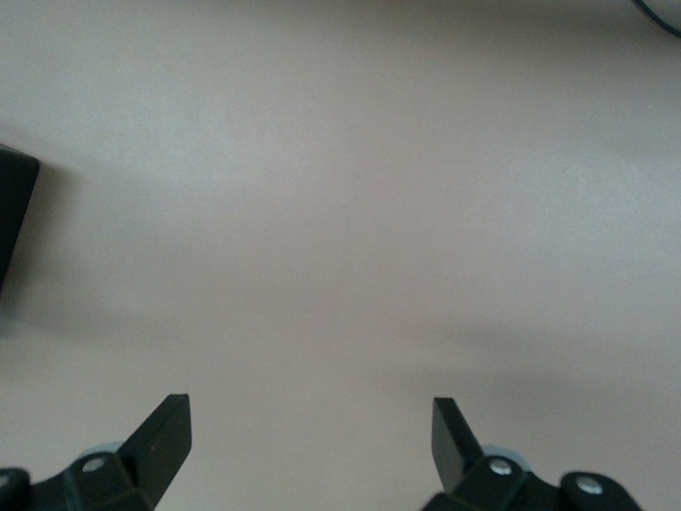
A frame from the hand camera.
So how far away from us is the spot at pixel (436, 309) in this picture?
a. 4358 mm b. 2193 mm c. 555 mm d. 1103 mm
c.
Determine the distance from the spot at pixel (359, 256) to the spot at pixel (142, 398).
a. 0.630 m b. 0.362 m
b.
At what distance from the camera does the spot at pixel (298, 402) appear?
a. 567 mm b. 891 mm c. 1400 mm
a.
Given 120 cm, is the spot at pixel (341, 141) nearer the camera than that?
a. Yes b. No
a.
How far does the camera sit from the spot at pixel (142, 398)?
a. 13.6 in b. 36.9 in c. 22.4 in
c.
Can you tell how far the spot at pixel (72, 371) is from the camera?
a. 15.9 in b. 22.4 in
b.
